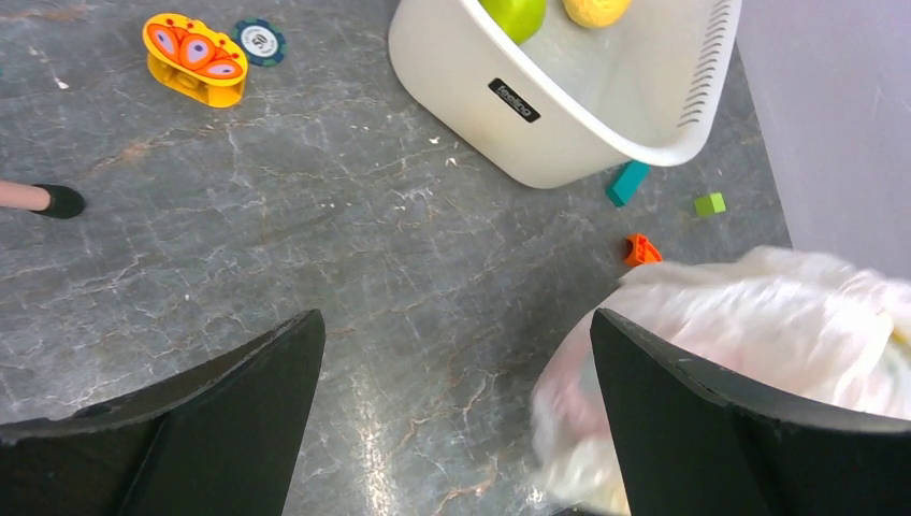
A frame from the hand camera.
The orange toy at [198, 61] is positioned to the gripper's left.
The orange toy at [198, 61] lies ahead of the gripper tips, along the gripper axis, by 221 millimeters.
In the photo, the plastic bag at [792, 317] is found to the right of the gripper.
Looking down the gripper's axis, the fingertips are behind the plastic bag by 51 millimeters.
